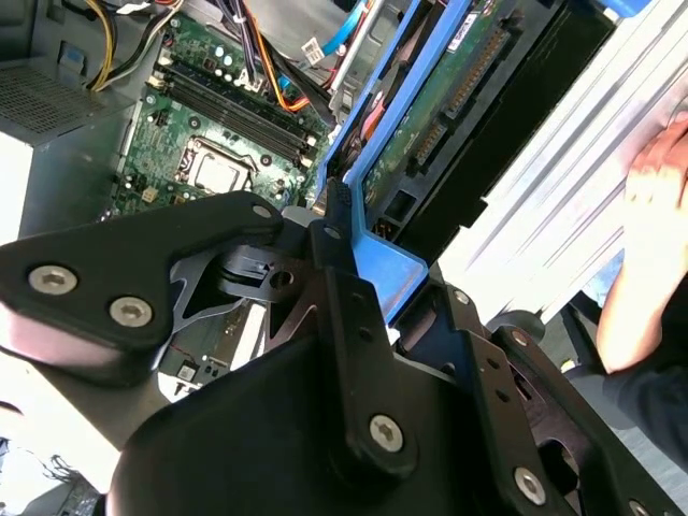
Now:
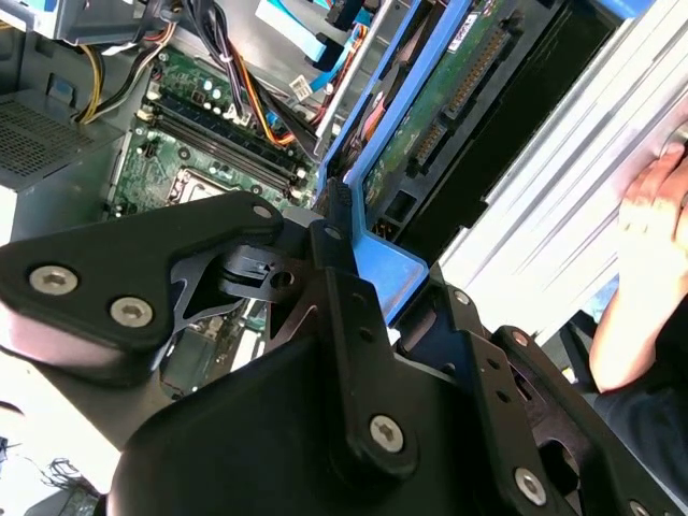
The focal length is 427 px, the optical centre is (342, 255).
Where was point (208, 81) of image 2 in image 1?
[219, 47]
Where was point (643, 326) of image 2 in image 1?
[649, 302]
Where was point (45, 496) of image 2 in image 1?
[46, 489]
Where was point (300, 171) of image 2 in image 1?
[310, 139]
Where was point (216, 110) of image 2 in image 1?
[227, 77]
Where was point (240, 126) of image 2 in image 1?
[251, 93]
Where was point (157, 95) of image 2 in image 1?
[169, 60]
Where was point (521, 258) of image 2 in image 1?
[529, 232]
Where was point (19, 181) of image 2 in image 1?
[35, 137]
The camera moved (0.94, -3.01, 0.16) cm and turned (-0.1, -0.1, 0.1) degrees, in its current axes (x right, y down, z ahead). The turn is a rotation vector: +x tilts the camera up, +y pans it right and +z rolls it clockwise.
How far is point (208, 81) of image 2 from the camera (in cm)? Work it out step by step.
In image 1: (219, 47)
Lens distortion: small
Without the rotation = (219, 47) rotated by (0.1, 0.1, -0.1) degrees = (219, 46)
Disparity in y = 46 - 81 = -35 px
Pixels from centre = 46 - 255 = -209 px
Depth = (focal length · move down - pixels from centre · move ahead) / disparity = (427 · (-3.01) - (-209) · 0.16) / (-35) = (-1285.27 - (-33.44)) / (-35) = -1251.83 / (-35) = 35.8 cm
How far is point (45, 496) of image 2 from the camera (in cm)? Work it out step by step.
In image 1: (46, 489)
Lens distortion: small
Without the rotation = (46, 489) rotated by (0.1, 0.1, -0.1) degrees = (48, 488)
Disparity in y = 488 - 496 = -8 px, too small to triangulate
Estimated depth ≈ 188.8 cm
